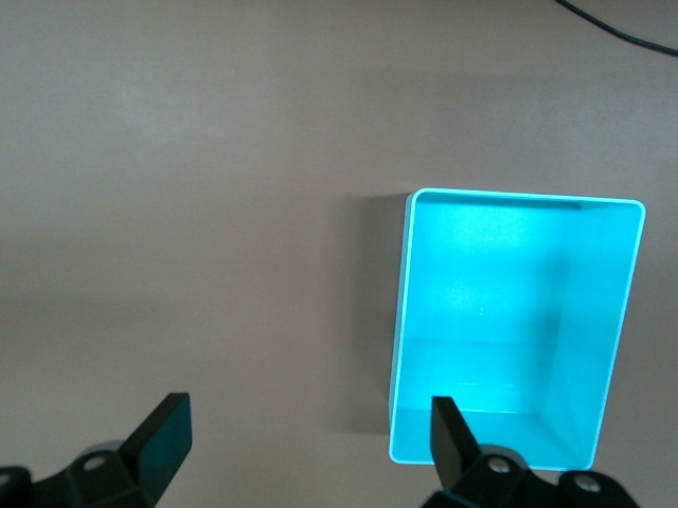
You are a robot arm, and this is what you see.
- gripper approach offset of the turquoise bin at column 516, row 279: 0.344 m.
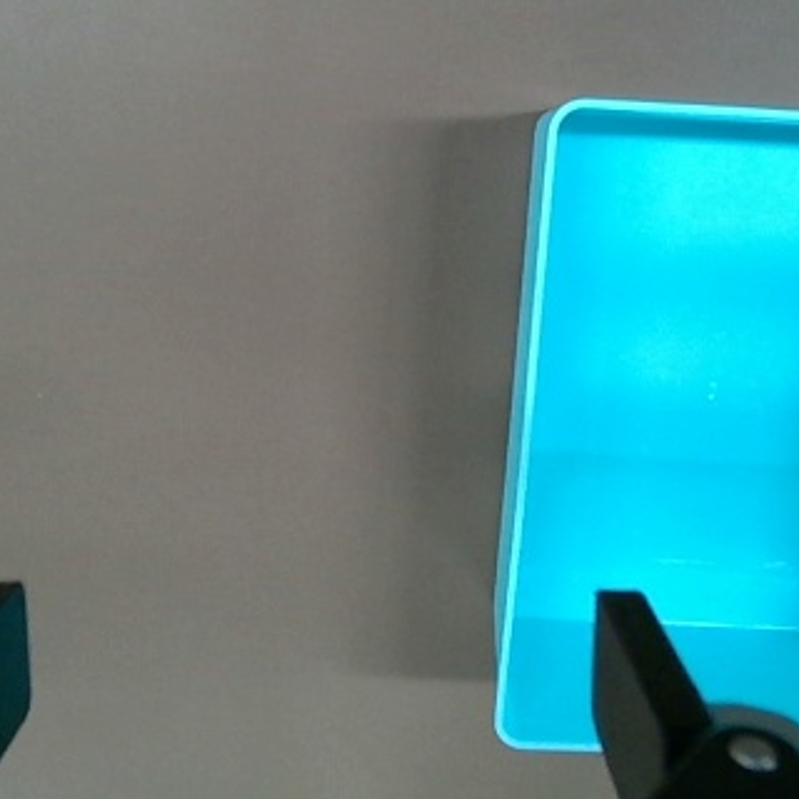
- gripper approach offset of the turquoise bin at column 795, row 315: 0.345 m.
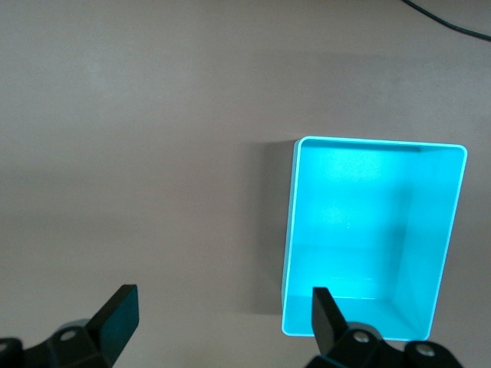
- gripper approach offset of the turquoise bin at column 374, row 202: 0.344 m.
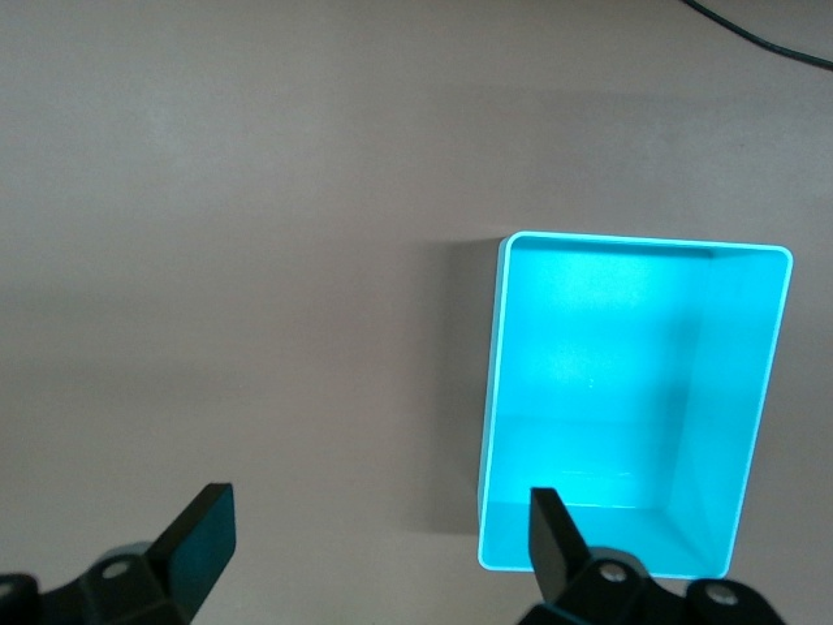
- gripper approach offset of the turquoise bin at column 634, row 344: 0.344 m.
